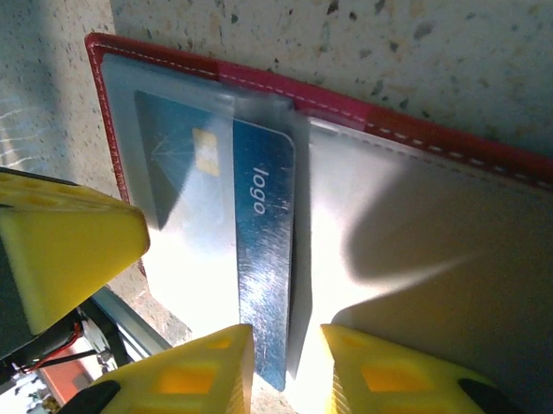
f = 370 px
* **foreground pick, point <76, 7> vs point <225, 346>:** point <225, 346>
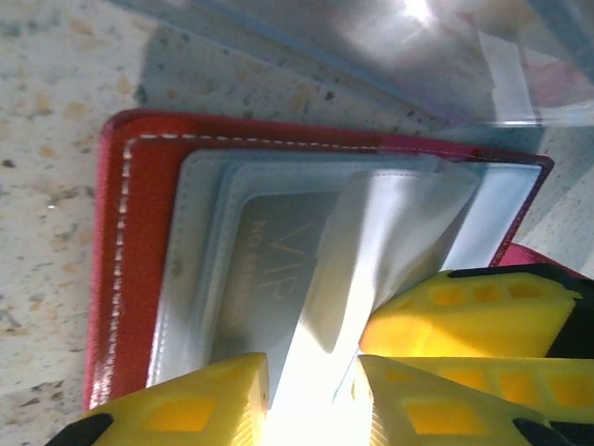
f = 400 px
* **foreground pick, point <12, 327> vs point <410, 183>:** point <12, 327>
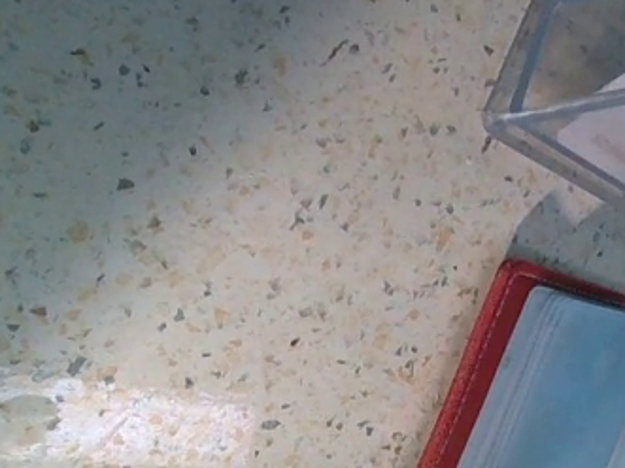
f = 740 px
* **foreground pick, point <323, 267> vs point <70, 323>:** point <70, 323>
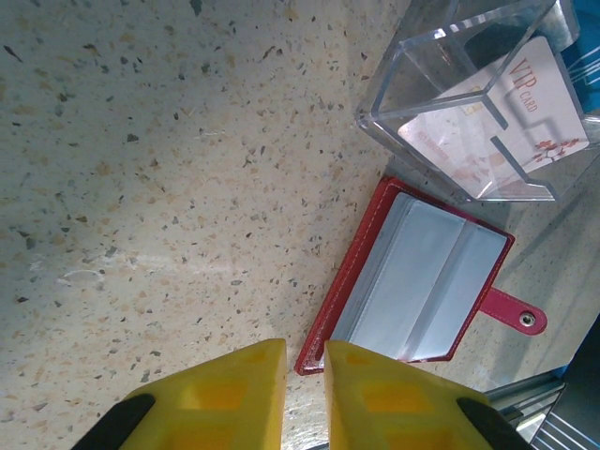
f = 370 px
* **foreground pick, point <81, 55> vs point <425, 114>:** point <81, 55>
